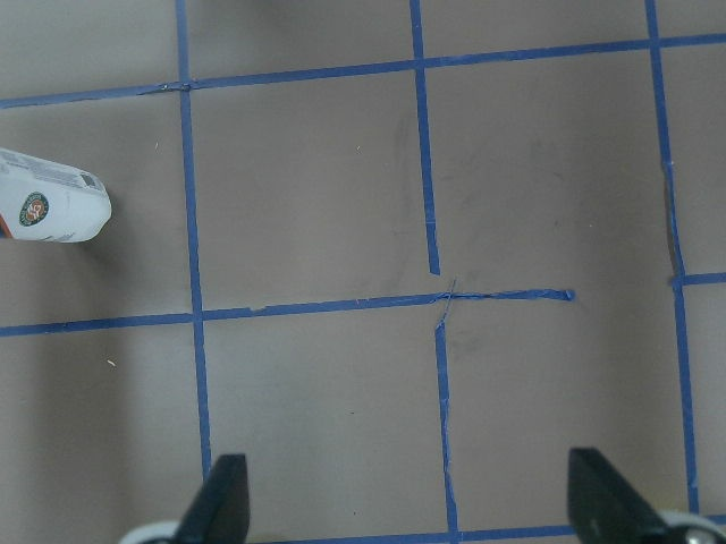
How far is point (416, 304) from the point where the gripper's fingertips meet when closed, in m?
0.369

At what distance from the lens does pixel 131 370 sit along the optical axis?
53.4 centimetres

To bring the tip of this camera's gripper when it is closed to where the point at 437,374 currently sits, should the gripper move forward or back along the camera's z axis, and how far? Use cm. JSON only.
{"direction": "forward", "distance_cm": 36.4}

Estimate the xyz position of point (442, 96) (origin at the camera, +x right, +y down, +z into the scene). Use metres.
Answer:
(0.079, -0.178, 0.529)

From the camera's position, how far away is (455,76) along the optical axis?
0.529 meters

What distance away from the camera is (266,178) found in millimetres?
533

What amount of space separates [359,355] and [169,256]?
216 mm

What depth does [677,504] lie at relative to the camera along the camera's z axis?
51.4cm

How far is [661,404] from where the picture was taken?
51.7cm

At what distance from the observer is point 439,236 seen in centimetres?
52.7

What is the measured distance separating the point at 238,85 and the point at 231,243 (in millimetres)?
161

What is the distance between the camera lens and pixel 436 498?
52.2 cm

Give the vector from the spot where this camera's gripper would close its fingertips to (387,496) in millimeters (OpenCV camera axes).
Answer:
(11, 164, 364)

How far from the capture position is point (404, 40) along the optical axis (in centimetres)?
53.1

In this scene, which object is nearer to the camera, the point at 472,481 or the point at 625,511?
the point at 625,511

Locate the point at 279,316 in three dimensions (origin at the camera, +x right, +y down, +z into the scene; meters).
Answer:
(-0.085, 0.043, 0.530)

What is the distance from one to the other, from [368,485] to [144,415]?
0.236 m

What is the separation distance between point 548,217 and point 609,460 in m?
0.248

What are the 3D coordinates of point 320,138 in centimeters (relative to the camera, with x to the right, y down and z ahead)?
(-4.4, -13.7, 53.2)

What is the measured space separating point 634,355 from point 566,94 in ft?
0.877

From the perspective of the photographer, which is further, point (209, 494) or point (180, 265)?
point (180, 265)

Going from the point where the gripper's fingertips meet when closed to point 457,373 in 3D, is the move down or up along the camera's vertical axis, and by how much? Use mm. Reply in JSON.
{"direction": "down", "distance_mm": 41}

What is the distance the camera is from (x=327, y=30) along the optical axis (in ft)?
1.751

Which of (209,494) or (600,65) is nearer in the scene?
(209,494)

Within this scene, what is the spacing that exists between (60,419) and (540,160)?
0.551 m
